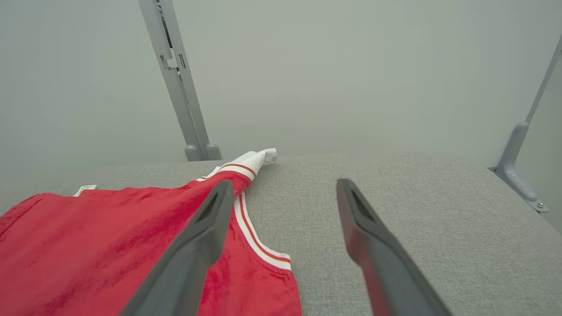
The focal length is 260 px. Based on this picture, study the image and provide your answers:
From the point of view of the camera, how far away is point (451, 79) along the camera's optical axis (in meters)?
0.70

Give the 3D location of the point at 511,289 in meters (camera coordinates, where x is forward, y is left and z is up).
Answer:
(0.233, -0.215, -0.122)

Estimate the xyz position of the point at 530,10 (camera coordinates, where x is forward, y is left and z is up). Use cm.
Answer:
(61.4, -59.9, 35.5)

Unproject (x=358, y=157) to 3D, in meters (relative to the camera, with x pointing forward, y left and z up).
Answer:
(0.448, -0.133, 0.000)

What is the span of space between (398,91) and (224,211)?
29.10 inches

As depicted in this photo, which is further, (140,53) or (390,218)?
(140,53)

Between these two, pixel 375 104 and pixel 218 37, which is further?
pixel 375 104

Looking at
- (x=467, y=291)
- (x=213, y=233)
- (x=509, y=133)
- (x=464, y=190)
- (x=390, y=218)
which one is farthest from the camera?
(x=509, y=133)

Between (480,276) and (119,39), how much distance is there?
2.771 ft

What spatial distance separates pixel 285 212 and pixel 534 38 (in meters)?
0.80

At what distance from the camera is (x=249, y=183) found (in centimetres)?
35.3

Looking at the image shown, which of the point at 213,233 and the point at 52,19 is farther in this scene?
the point at 52,19

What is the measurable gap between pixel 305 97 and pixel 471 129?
0.51 m

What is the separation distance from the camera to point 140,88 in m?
0.72

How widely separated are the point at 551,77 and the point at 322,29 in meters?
0.65

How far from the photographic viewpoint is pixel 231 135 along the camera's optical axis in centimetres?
79.3

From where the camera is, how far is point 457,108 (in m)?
0.74

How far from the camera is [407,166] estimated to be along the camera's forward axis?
1.364ft

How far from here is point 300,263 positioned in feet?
0.88

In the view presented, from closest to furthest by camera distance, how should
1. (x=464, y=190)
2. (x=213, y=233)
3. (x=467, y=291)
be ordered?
1. (x=213, y=233)
2. (x=467, y=291)
3. (x=464, y=190)

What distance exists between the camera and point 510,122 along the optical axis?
764mm

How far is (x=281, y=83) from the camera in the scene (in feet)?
2.32

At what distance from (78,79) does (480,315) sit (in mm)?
957
